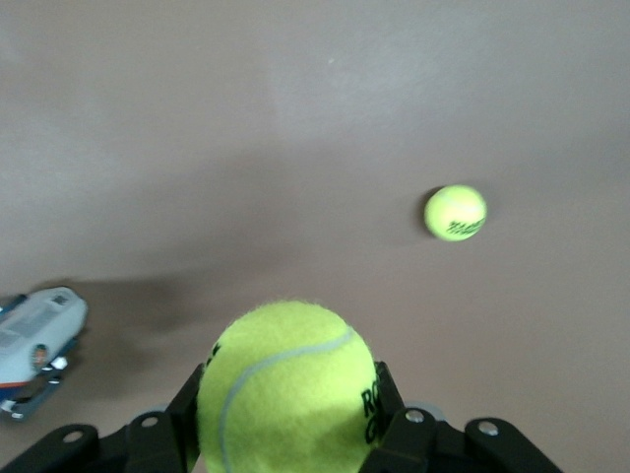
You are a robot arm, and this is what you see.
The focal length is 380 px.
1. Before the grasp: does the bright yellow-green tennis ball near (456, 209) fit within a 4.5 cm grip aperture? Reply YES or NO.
NO.
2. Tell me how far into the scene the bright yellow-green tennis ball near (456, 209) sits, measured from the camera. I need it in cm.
43.8 cm.
